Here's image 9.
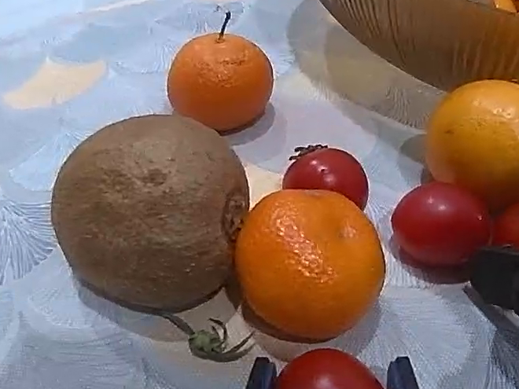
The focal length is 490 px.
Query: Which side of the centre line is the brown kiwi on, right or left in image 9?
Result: left
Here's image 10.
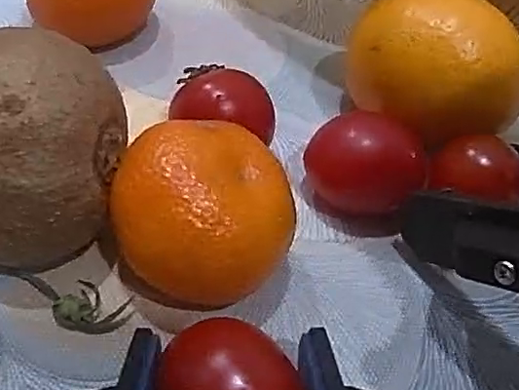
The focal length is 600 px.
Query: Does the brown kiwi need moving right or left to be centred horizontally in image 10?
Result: right
